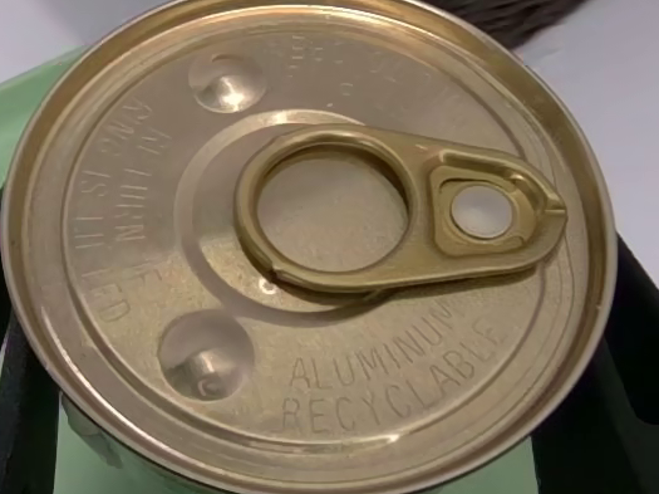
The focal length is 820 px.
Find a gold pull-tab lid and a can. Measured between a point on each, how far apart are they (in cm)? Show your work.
Gold pull-tab lid: at (483, 229), depth ≈ 8.9 cm
Can: at (310, 223), depth ≈ 9.1 cm
Offset in the image plane ≈ 1.9 cm
Depth offset = 9.1 - 8.9 = 0.2 cm
Straight-line distance = √(offset in the image plane² + depth offset²) = √(1.9² + 0.2²) = 1.9 cm
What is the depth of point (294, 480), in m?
0.077
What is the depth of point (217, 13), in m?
0.107
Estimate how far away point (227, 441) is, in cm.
7.9
